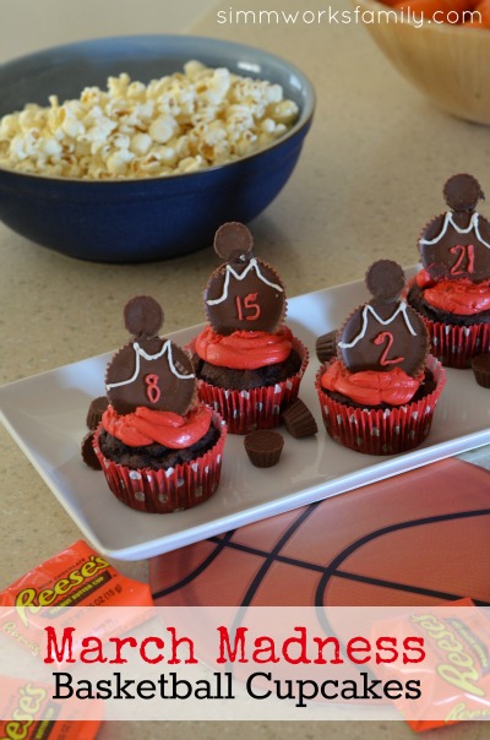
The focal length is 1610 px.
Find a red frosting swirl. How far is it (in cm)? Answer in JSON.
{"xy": [157, 426], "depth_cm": 80.7}
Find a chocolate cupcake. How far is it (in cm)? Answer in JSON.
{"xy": [156, 423], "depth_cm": 80.7}
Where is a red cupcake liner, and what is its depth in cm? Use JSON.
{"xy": [165, 482], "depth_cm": 80.7}
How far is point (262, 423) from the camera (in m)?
0.89
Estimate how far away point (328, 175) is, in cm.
115.3
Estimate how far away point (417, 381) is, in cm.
84.7
